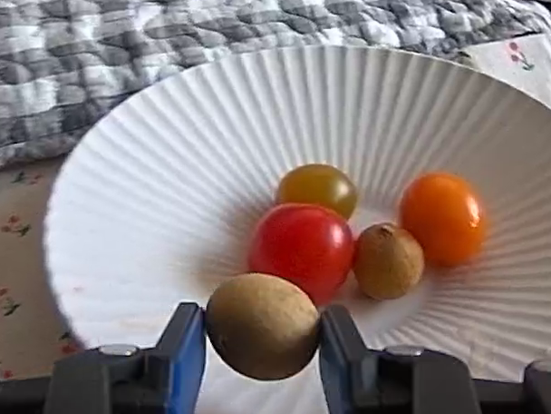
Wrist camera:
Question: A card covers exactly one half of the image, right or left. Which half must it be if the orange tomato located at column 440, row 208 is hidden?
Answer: Right

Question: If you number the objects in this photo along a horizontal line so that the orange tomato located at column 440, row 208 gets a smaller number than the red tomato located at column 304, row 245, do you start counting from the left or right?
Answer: Right

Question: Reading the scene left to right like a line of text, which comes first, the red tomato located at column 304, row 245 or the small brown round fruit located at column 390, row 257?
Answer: The red tomato

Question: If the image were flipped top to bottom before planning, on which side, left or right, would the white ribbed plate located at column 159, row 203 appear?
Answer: Left

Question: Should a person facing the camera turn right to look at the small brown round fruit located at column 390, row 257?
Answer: No

